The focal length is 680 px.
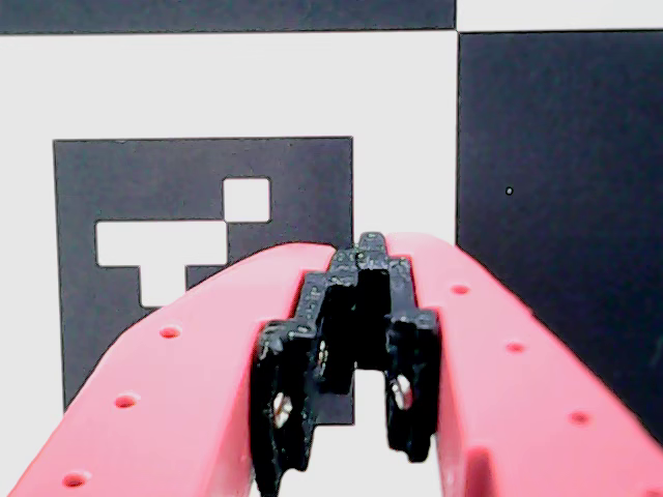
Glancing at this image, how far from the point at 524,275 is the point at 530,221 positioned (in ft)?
0.035

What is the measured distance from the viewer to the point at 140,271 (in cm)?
13.0

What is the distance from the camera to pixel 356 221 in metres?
0.130

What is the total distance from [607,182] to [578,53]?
0.085 ft

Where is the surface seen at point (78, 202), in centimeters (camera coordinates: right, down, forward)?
(-5.3, -0.8, 12.9)

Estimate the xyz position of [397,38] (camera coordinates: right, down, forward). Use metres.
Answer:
(0.008, -0.039, 0.128)

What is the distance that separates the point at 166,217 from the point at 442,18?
0.065 meters

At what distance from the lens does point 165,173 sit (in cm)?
12.8

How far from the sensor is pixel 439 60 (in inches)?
5.04

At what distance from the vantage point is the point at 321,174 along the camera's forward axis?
0.423 feet

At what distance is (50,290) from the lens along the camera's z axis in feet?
0.426

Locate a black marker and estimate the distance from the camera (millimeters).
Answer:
(166,207), 129 millimeters

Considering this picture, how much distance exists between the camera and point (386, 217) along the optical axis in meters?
0.131

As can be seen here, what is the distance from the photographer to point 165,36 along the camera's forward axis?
127mm

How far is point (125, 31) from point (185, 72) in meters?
0.014
